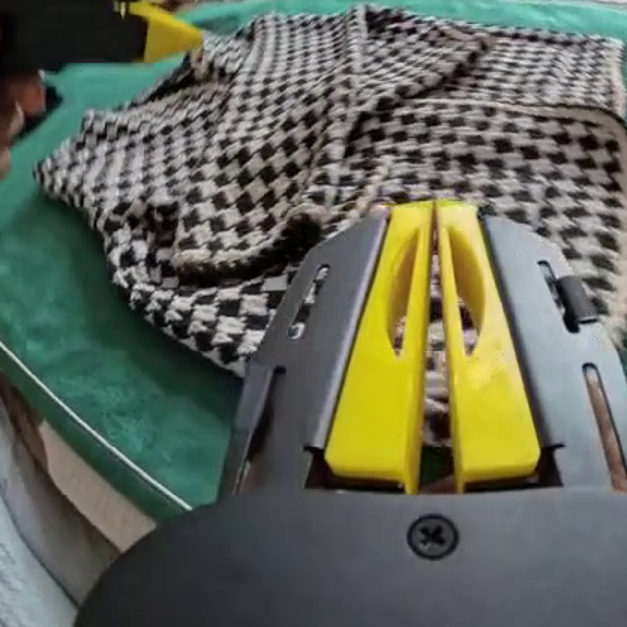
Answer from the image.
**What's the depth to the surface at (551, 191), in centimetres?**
25.5 centimetres from the camera.

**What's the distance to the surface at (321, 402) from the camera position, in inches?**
Looks like 3.0 inches.

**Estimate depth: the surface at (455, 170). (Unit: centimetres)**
It's about 29.9 centimetres away.

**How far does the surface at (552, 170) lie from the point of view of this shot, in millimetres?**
I'd say 268 millimetres.

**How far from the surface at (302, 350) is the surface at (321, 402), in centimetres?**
Estimated: 1.3 centimetres.

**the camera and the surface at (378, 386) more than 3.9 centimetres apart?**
Yes

